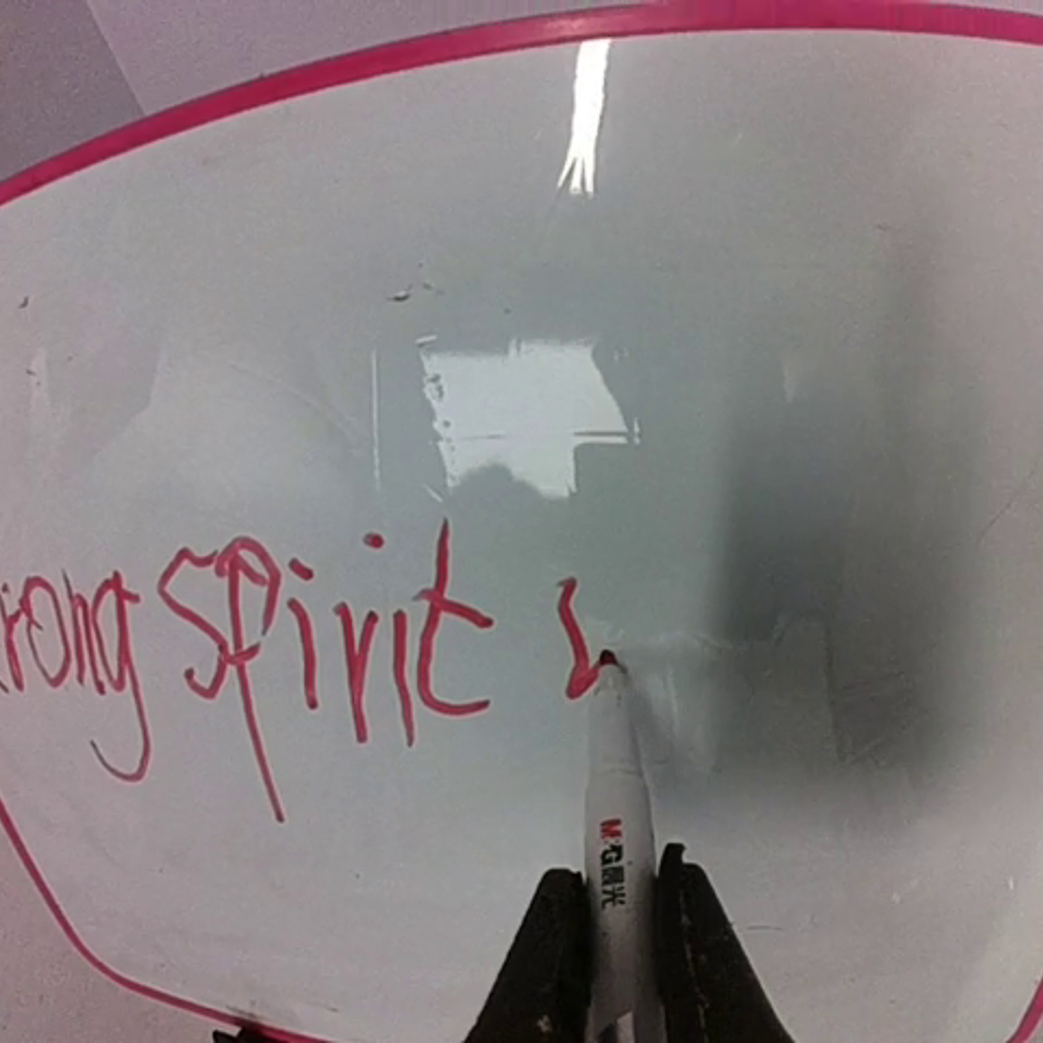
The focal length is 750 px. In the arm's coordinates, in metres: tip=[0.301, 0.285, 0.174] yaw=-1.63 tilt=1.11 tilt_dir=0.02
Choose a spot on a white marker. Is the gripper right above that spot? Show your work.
White marker: pixel (626, 1015)
Spot straight below the gripper: (713, 955)
Offset right in the picture ≈ 0.003 m
Offset up in the picture ≈ -0.017 m
Picture right, in the arm's axes = (cos(yaw), sin(yaw)) = (cos(-1.63), sin(-1.63)) = (-0.059, -0.998)
Picture up, in the arm's axes = (-sin(yaw), cos(yaw)) = (0.998, -0.059)
Move = offset right × picture right + offset up × picture up = 0.003 × (-0.059, -0.998) + (-0.017) × (0.998, -0.059) = (-0.017, -0.002) m
Goal = tip + move = (0.301, 0.285) + (-0.017, -0.002) = (0.284, 0.283) m
Length of the move = √((-0.017)² + (-0.002)²) = 0.017 m
Lined up (within 0.02 m)? 0.017 < 0.02, so yes
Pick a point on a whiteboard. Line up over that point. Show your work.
Whiteboard: pixel (381, 396)
Spot straight below the gripper: (713, 955)
Offset right in the picture ≈ -0.045 m
Offset up in the picture ≈ 0.085 m
Picture right, in the arm's axes = (cos(yaw), sin(yaw)) = (cos(-1.63), sin(-1.63)) = (-0.059, -0.998)
Picture up, in the arm's axes = (-sin(yaw), cos(yaw)) = (0.998, -0.059)
Move = offset right × picture right + offset up × picture up = -0.045 × (-0.059, -0.998) + 0.085 × (0.998, -0.059) = (0.087, 0.040) m
Goal = tip + move = (0.301, 0.285) + (0.087, 0.040) = (0.388, 0.325) m
Length of the move = √(0.087² + 0.040²) = 0.096 m
Lined up to begin with (within 0.02 m)? 0.096 ≥ 0.02, so no
